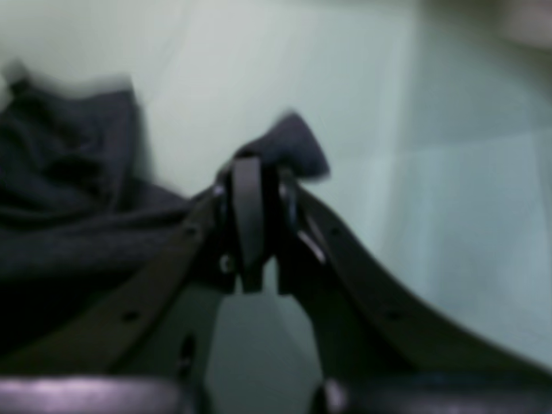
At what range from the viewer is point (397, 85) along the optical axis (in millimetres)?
333

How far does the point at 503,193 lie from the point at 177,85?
0.32 meters

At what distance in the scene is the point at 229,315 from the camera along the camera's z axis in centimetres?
22.8

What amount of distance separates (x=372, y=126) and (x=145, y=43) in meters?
0.27

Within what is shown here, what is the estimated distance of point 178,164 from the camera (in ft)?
0.92

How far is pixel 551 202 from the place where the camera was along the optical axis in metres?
0.27

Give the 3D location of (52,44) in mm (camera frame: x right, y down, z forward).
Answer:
(-256, -186, 350)

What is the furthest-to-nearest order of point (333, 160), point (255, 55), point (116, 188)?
1. point (255, 55)
2. point (333, 160)
3. point (116, 188)

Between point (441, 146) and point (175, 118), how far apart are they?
25.4 centimetres

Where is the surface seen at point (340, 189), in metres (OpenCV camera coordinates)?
(0.055, -0.015, 0.276)

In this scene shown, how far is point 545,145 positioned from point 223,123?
0.30m

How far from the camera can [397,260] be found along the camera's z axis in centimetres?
25.0

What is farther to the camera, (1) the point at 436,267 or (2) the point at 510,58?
(2) the point at 510,58

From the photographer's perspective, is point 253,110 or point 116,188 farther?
point 253,110

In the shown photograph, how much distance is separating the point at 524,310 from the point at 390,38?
0.30 meters

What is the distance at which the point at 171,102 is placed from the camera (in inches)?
12.43

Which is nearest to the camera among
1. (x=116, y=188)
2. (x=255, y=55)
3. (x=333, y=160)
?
(x=116, y=188)

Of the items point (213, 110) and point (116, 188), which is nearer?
point (116, 188)

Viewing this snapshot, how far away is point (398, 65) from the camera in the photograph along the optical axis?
34.6cm

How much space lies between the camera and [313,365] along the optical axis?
217 millimetres

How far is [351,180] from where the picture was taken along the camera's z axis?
280mm

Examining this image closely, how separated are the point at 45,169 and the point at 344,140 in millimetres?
255

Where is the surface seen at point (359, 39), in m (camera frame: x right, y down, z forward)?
(0.096, -0.192, 0.365)
